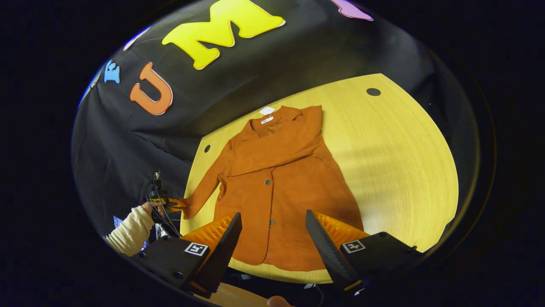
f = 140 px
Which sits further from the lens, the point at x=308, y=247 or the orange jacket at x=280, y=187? The orange jacket at x=280, y=187 is deeper.
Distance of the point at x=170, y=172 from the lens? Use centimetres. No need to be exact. 79cm from the camera.
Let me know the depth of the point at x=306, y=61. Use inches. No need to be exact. I'd estimate 14in.
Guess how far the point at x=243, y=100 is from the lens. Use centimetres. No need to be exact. Roughly 56cm.
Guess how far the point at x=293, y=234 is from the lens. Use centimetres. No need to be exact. The depth is 27cm.
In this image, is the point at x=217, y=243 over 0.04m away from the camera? yes
